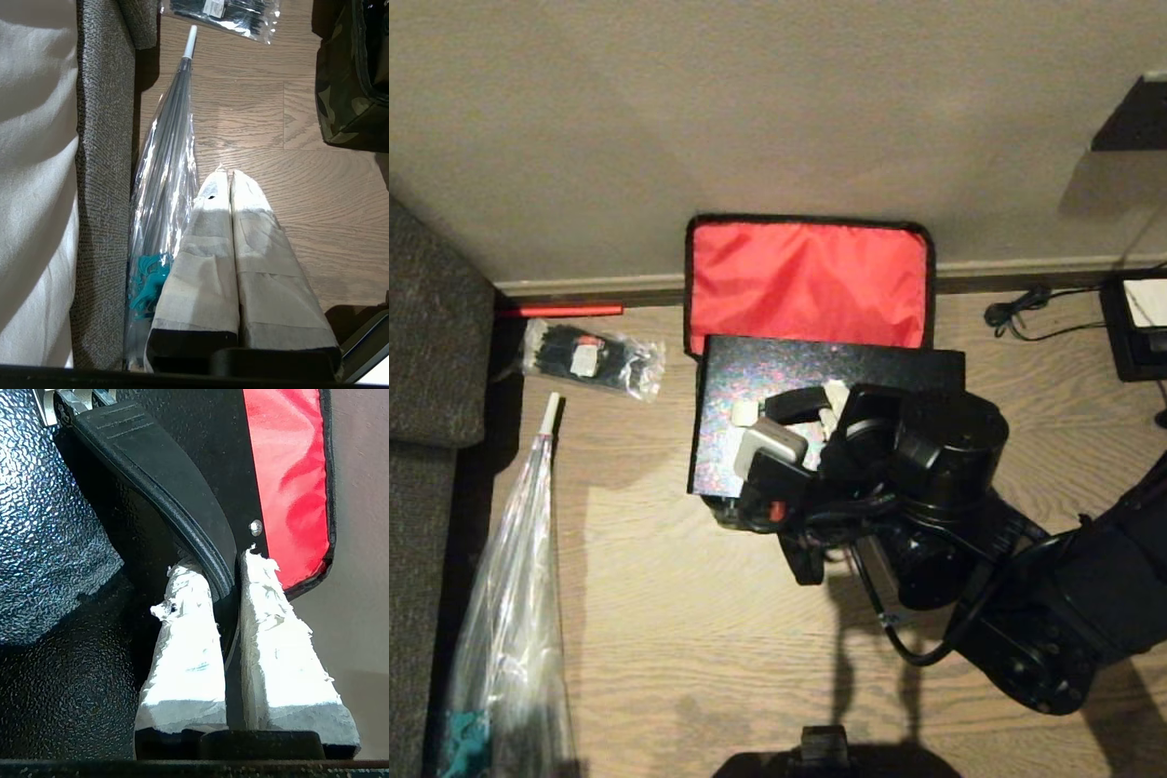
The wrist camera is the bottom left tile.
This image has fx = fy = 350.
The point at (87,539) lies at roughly 0.15 meters from the camera.
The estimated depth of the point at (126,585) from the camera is 0.16 meters.
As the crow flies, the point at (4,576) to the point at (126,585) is 0.05 meters.
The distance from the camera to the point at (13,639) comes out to 0.14 meters.
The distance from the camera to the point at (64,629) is 0.15 meters.
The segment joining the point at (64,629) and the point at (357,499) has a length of 0.30 meters.
